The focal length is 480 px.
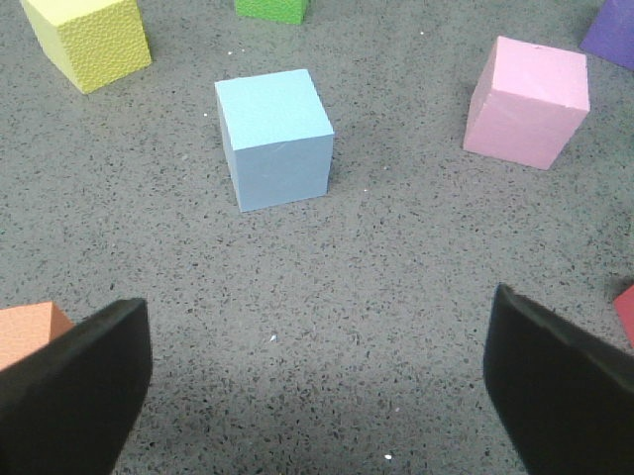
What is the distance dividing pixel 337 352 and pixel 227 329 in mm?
63

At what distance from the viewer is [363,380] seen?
10.34 inches

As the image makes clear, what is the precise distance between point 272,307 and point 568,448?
0.218m

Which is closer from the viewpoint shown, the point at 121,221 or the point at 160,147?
the point at 121,221

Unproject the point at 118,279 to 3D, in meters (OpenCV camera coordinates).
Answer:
(-0.117, 0.038, 0.288)

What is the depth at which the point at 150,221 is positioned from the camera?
31.2cm

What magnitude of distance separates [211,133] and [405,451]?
0.245 metres

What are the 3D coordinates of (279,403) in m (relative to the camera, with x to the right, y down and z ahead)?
(-0.020, 0.098, 0.254)

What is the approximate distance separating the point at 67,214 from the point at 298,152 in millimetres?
154

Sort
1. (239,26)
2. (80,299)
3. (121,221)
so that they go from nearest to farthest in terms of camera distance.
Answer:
(80,299) < (121,221) < (239,26)

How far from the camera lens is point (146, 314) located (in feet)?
0.322

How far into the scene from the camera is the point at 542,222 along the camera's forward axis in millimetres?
330

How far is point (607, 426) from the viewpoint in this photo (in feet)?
0.224

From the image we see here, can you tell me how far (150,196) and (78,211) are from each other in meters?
0.044

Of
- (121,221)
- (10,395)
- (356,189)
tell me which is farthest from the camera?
(356,189)

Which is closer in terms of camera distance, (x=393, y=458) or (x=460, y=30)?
(x=393, y=458)

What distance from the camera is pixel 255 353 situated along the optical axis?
0.267 metres

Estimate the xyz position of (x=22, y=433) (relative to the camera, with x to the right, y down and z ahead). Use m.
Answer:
(-0.038, 0.028, 0.063)

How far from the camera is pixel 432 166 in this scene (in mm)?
353

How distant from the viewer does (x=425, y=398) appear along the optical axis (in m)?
0.260

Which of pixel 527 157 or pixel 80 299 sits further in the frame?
pixel 527 157

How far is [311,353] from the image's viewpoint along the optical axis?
269 mm

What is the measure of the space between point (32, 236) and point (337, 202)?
192mm
